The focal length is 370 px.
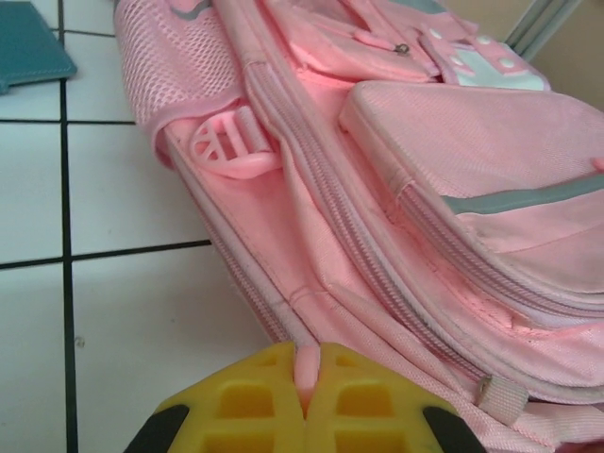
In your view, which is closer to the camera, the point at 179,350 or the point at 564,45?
the point at 179,350

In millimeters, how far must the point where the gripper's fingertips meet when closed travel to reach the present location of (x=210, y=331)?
107

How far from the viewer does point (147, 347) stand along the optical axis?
0.575 feet

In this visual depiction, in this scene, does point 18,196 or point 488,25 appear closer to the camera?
point 18,196

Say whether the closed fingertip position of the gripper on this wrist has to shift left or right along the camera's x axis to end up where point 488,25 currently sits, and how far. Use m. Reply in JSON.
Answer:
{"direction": "right", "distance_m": 0.297}

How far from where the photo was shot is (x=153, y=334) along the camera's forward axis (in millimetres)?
179

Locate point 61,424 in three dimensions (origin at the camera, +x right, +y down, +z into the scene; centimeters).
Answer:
(-9.6, 7.9, 14.9)

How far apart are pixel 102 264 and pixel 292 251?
0.357 feet

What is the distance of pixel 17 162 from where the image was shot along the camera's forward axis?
8.17 inches

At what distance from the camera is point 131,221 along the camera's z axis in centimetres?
20.9

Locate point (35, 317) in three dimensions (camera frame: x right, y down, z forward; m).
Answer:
(-0.120, 0.040, 0.168)

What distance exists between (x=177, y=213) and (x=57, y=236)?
0.062 metres

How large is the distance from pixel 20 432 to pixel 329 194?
0.152 meters

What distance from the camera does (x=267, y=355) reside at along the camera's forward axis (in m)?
0.085

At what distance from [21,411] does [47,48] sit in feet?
0.723

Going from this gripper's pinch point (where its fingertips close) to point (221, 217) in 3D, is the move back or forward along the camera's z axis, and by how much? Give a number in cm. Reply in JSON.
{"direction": "forward", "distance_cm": 5.3}

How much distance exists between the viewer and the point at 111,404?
0.158m

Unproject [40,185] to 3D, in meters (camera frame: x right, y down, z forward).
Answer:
(-0.144, -0.024, 0.204)

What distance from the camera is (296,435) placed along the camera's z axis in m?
0.057

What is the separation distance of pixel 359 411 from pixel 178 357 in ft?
0.418

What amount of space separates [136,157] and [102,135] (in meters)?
0.027

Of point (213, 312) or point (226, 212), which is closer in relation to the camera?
point (226, 212)

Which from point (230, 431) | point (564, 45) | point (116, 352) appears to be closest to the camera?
point (230, 431)

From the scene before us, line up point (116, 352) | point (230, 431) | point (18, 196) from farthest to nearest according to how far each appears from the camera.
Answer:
point (18, 196)
point (116, 352)
point (230, 431)

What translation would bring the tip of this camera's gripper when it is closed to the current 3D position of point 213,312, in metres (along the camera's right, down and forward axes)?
(-0.047, 0.010, 0.101)

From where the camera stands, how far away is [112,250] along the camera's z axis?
0.644 ft

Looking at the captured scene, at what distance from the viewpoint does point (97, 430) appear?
15.2 cm
